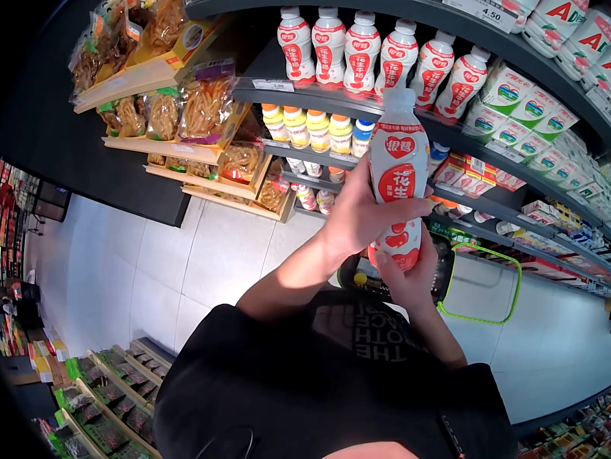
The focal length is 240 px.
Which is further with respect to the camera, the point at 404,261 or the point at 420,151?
the point at 404,261

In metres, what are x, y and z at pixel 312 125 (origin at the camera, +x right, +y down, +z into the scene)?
(0.013, -0.283, 0.600)

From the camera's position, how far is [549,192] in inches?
15.02

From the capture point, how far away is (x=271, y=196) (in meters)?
1.318

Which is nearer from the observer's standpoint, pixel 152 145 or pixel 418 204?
pixel 418 204

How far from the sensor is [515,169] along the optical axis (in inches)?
15.14

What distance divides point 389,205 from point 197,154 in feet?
1.959

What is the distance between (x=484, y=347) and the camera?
1.077 metres

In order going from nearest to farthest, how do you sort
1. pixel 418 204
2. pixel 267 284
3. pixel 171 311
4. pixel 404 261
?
1. pixel 418 204
2. pixel 404 261
3. pixel 267 284
4. pixel 171 311

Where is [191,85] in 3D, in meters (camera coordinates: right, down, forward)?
(-0.339, -0.400, 0.515)

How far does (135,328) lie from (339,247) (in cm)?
194.4

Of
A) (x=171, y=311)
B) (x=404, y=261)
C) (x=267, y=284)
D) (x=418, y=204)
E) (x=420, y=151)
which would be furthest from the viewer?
(x=171, y=311)

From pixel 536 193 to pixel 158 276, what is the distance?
222.0 cm

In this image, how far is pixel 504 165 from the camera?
0.404 m

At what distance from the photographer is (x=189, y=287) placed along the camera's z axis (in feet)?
4.718

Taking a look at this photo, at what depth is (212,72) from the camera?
49.5cm

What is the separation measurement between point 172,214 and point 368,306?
1.442m

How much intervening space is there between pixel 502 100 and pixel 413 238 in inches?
12.72

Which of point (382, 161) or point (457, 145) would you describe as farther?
point (457, 145)

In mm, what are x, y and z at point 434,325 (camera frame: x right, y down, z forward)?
(187, 144, 288)

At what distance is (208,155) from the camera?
0.609m

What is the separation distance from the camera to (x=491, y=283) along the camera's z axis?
115.2 centimetres

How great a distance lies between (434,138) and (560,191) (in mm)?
396
